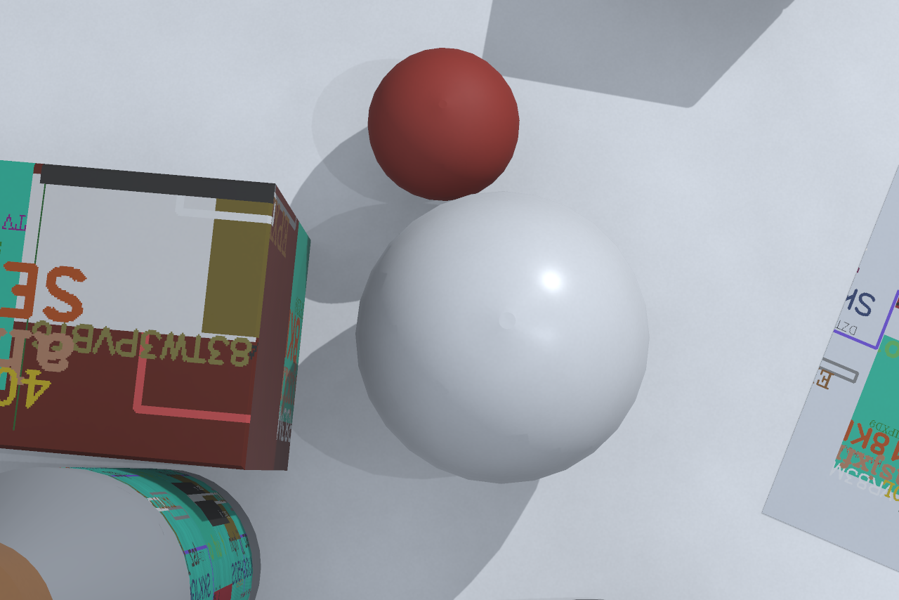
Question: Calculate the distance from the surface at (x=639, y=228) to the surface at (x=880, y=514).
Answer: ~10.0 centimeters

Question: Need depth of the ball at (x=443, y=124) from the camera.
Answer: ~33.2 centimeters

Question: Depth reading at the surface at (x=430, y=518)?
Answer: ~35.8 centimeters

Question: Can you tell if the surface at (x=880, y=514) is closer to the camera than the surface at (x=402, y=403)? Write 1 for yes and 0 for no.
Answer: 0

Question: Tell me how far into the scene the surface at (x=827, y=363) sits, measured from the camera.
Answer: ~36.3 centimeters

Question: Is the surface at (x=639, y=228) nearer the camera than the surface at (x=140, y=338), or is it the reverse?
Answer: the surface at (x=140, y=338)

Question: Give the 3D distance separating the ball at (x=443, y=124) and the surface at (x=636, y=350).
Answer: ~7.4 centimeters

Question: Give the depth of the surface at (x=636, y=350) relative to the camera.
Answer: ~31.0 centimeters

